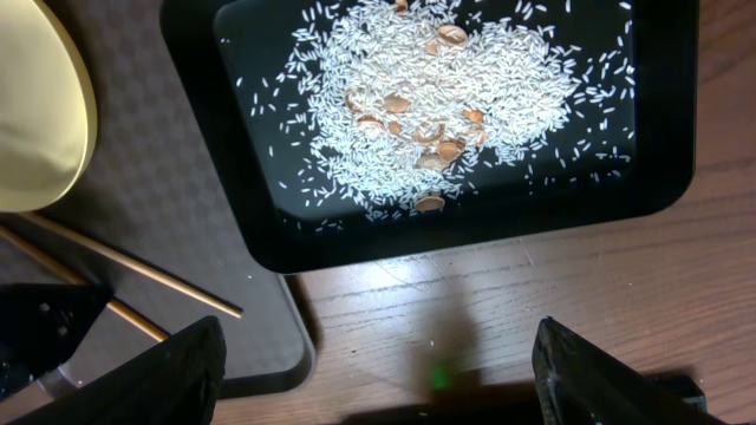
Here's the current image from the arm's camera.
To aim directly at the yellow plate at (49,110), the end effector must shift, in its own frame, up.
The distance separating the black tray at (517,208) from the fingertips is 0.196 m.
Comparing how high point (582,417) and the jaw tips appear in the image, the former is lower.
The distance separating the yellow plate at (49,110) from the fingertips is 0.329 m.
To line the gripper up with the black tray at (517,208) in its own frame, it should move 0.096 m right and 0.035 m down.
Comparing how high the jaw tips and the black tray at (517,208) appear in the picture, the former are lower.
